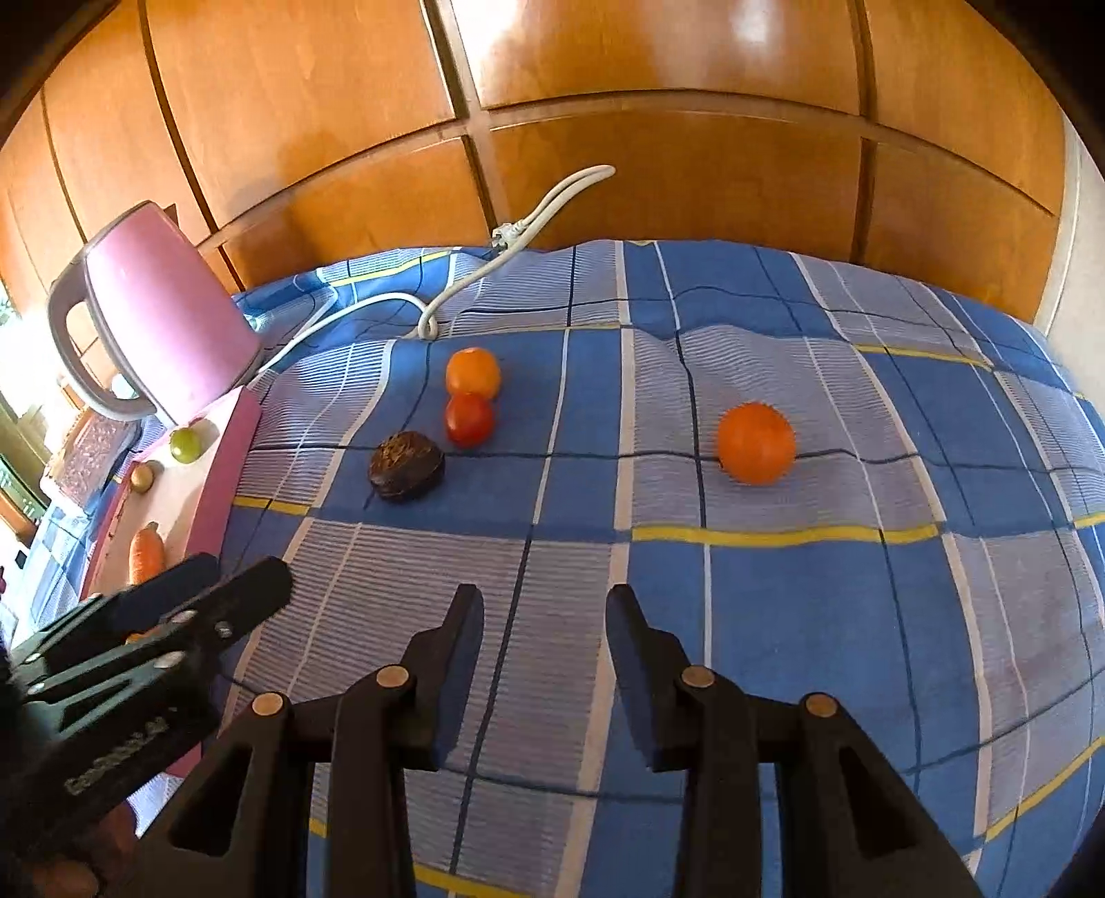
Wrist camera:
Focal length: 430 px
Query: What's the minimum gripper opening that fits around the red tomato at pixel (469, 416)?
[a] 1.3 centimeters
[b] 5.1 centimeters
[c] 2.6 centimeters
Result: c
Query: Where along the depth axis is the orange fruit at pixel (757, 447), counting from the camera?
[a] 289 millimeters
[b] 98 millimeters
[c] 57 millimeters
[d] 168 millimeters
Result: d
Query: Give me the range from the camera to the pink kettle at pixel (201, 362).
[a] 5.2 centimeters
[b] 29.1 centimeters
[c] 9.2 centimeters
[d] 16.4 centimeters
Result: b
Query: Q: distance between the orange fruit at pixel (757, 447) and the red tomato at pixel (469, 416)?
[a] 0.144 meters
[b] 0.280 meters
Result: a
